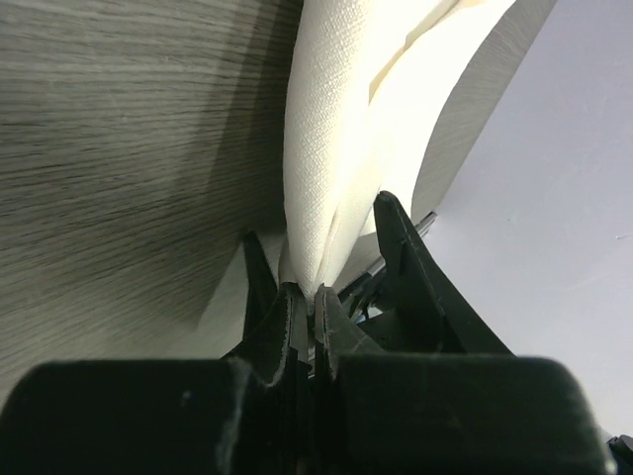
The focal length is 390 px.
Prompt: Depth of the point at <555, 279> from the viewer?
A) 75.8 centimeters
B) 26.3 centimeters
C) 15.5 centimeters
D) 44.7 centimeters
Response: A

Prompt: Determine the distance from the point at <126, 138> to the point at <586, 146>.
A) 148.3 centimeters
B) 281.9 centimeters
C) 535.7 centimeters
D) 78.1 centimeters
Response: D

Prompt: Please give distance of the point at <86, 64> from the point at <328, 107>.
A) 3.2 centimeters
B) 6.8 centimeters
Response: B

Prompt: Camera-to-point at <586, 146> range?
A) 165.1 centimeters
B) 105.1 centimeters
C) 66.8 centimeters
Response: C

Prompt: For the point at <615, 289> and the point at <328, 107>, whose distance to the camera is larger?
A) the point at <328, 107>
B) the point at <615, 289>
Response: B

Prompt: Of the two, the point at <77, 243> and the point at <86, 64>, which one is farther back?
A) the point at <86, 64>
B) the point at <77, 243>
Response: B

